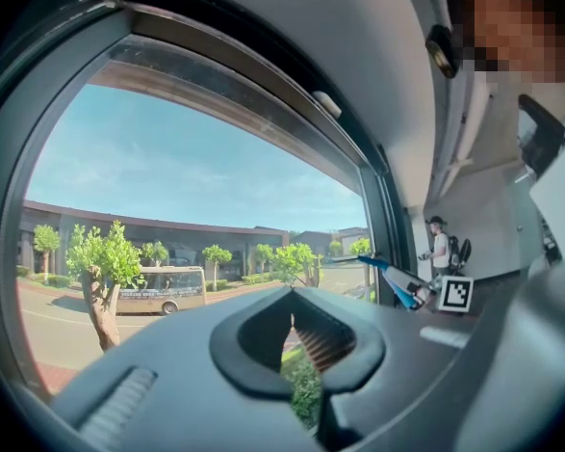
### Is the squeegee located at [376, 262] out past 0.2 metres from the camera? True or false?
True

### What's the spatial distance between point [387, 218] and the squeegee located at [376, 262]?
0.243 metres

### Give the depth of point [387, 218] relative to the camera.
0.450 metres

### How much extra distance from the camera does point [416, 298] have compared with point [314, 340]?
0.128 metres

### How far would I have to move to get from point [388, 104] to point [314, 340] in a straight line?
0.592 metres

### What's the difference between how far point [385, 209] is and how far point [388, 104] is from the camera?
0.153 metres

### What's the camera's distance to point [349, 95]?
0.303 metres

